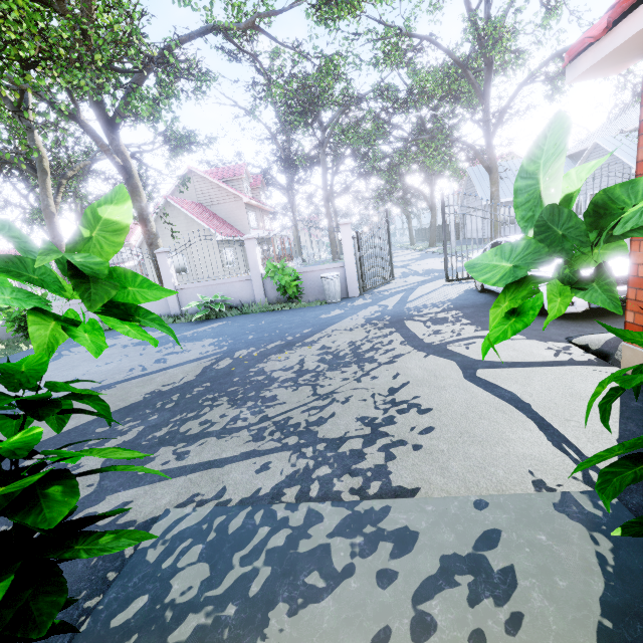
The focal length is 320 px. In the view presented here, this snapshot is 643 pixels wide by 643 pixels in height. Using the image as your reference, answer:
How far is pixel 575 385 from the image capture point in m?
3.54

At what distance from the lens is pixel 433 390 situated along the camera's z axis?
12.8 feet

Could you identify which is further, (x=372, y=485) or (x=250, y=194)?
(x=250, y=194)

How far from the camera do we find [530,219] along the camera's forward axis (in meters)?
1.08

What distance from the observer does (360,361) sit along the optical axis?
5172mm

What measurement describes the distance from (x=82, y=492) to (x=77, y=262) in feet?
9.32

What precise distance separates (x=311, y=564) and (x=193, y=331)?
337 inches

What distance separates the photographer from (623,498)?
2104 mm

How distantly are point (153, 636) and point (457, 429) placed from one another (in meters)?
2.65

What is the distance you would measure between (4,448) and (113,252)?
0.79 metres

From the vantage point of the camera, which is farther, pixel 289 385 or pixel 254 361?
pixel 254 361

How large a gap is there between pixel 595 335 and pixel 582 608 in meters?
4.24

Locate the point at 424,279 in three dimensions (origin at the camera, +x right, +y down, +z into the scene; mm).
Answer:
(4074, -1649, 12719)

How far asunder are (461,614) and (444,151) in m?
16.6

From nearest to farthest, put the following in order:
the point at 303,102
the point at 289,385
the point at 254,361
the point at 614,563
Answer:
the point at 614,563 → the point at 289,385 → the point at 254,361 → the point at 303,102

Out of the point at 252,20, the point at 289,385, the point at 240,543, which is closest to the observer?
the point at 240,543

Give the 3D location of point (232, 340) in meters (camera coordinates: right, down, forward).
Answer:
(-2.13, 0.45, 7.72)

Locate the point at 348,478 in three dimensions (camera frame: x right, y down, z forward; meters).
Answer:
(0.22, 1.29, 2.64)

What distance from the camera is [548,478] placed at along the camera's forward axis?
92.6 inches

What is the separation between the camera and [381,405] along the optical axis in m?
3.72

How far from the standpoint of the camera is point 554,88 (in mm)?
15453

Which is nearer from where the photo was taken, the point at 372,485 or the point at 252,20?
the point at 372,485

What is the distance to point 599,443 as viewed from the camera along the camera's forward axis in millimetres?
2623
